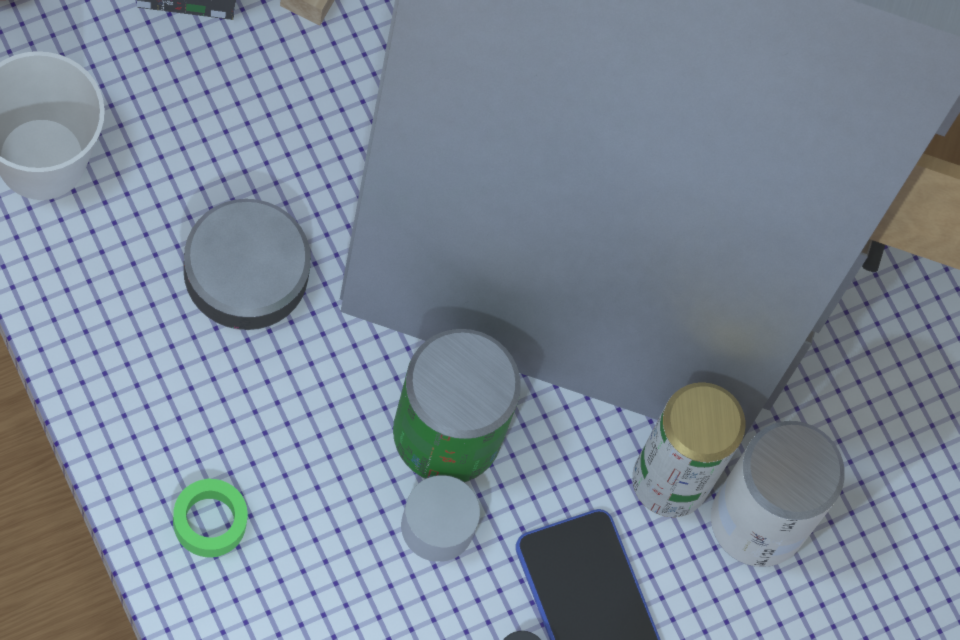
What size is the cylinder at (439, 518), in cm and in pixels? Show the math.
Actual size ~ 5.7 cm
Edges: (426, 559), (453, 477)
Apparent size = sqrt((453 - 426)**2 + (559 - 477)**2) = 86 px
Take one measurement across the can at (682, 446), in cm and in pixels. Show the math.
Actual size ~ 5.2 cm
Edges: (653, 428), (722, 471)
Apparent size = sqrt((722 - 653)**2 + (471 - 428)**2) = 81 px
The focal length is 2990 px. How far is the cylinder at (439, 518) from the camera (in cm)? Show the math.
Depth = focal length * actual size / apparent size = 2990 * 5.7 / 86 = 198.2 cm
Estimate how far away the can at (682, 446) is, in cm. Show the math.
Depth = focal length * actual size / apparent size = 2990 * 5.2 / 81 = 192.0 cm
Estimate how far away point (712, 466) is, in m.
1.90
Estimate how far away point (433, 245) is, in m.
1.88
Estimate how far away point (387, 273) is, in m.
1.94
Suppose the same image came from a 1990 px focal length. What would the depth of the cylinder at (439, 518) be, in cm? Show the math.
Depth = focal length * actual size / apparent size = 1990 * 5.7 / 86 = 131.9 cm
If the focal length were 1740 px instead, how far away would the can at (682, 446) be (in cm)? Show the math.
Depth = focal length * actual size / apparent size = 1740 * 5.2 / 81 = 111.7 cm
